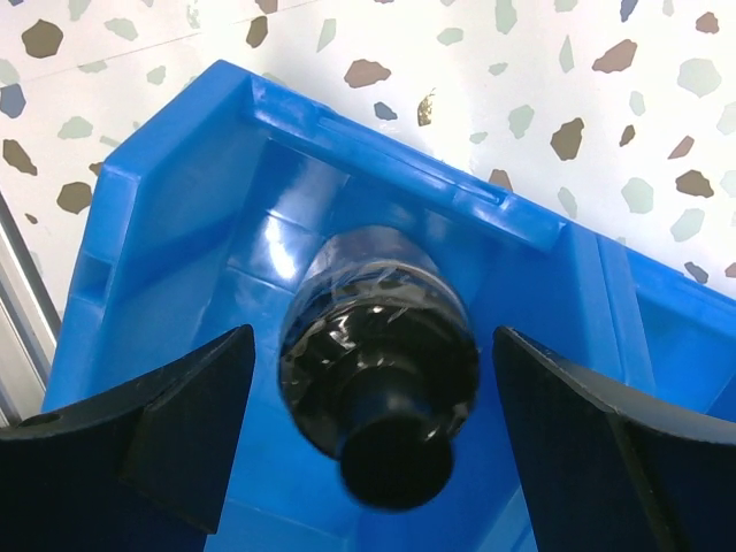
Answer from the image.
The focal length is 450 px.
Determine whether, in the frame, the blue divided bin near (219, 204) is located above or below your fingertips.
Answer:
above
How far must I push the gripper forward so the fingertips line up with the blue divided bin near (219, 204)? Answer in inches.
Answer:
2in
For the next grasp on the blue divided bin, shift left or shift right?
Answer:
left
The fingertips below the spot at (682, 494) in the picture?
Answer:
no
